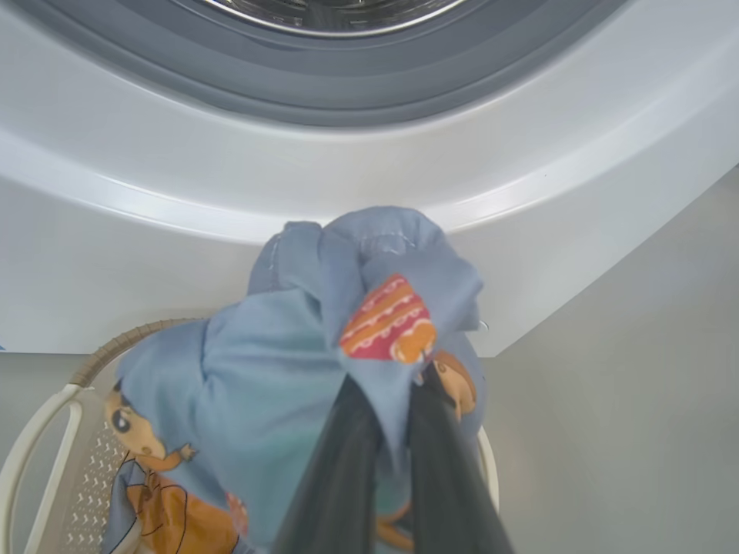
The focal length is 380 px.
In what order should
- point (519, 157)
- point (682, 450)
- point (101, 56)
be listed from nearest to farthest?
point (101, 56), point (519, 157), point (682, 450)

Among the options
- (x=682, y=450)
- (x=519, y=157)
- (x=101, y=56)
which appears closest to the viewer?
(x=101, y=56)

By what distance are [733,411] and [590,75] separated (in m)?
0.68

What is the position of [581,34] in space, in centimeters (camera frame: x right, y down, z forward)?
(10.0, -11.6, 16.6)

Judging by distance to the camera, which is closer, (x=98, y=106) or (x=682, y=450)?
(x=98, y=106)

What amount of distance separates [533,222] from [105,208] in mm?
264

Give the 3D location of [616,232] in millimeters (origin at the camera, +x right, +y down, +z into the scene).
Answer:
(191, -34, 276)

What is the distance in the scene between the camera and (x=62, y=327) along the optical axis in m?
0.32

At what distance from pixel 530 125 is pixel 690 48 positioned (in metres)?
0.09

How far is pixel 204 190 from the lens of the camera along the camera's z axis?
0.23 m

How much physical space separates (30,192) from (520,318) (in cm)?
39.5

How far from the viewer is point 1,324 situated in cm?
31.2

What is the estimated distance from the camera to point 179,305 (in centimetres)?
30.8

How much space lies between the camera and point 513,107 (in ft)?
0.66

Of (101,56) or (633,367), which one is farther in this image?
(633,367)

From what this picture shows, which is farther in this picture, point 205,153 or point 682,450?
point 682,450

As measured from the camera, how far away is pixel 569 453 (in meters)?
0.46

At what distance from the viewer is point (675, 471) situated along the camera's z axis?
1.541 ft

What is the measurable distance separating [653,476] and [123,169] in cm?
64.5

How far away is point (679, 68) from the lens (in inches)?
7.12

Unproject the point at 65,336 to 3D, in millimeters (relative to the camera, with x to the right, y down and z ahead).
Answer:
(-259, 51, 337)

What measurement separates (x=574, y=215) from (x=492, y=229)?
0.06 meters

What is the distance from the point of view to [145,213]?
0.23 meters
